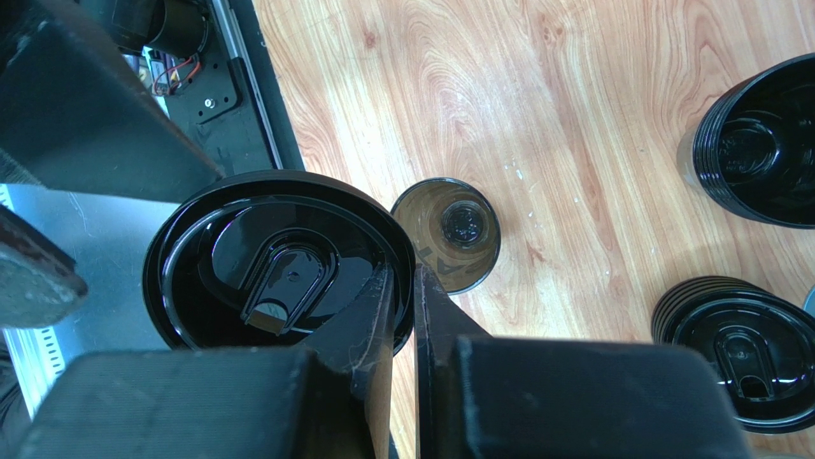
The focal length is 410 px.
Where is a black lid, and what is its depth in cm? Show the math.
Pixel: (267, 250)
Endpoints: (147, 257), (414, 262)
Apparent size = sqrt((414 - 147)^2 + (262 - 257)^2) = 267 px
Real size: about 8.7 cm
Depth = focal length * real size / apparent size = 410 * 8.7 / 267 = 13.4 cm
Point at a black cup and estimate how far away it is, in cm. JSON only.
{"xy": [745, 158], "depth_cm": 28.7}
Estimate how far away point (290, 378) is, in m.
0.034
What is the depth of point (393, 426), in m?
0.449
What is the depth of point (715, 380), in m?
0.033
